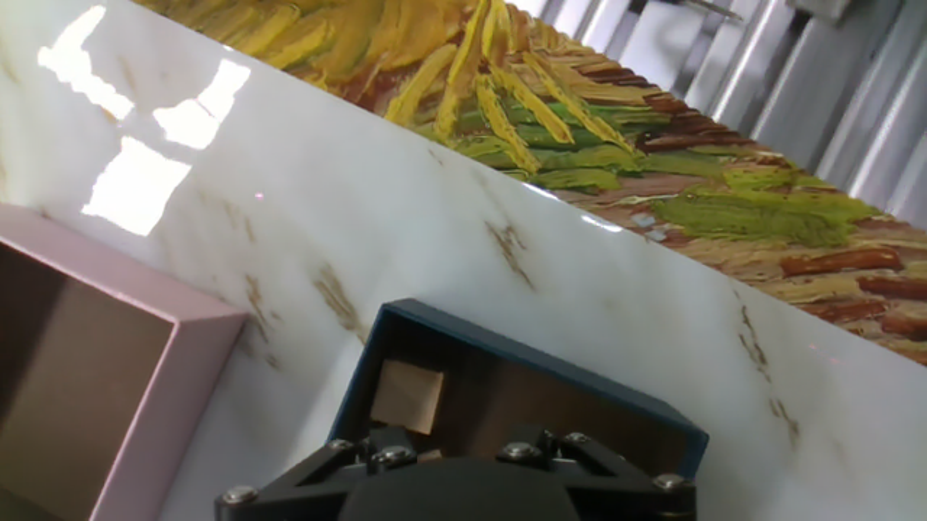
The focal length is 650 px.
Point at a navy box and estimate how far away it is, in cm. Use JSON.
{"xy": [510, 385], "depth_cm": 34.3}
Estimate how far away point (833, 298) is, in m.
0.336
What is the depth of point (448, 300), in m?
0.349
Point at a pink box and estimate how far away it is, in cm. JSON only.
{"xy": [118, 339], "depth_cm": 35.8}
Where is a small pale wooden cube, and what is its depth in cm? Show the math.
Location: (407, 397)
Edges: (378, 389), (437, 404)
Apparent span = √((437 − 378)² + (404 − 389)²) = 61 px
True span ≈ 3.0 cm
Distance = focal length × true span / apparent span = 650 × 3.0 / 61 = 32.0 cm
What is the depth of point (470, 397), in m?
0.344
